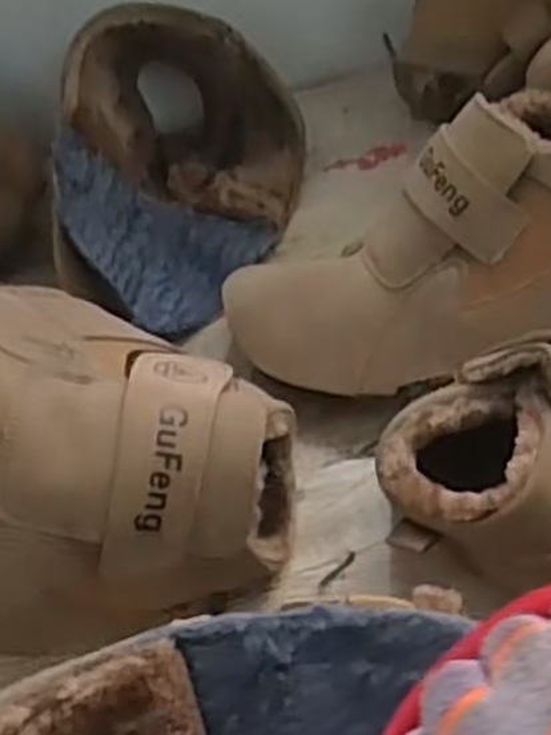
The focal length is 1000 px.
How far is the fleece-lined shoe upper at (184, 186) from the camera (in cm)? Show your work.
Endpoints: (178, 6), (178, 339)
True span ≈ 22.2 cm
Span in pixels = 339 - 6 = 333 px
Distance = focal length × true span / span in pixels = 1000 × 22.2 / 333 = 66.7 cm
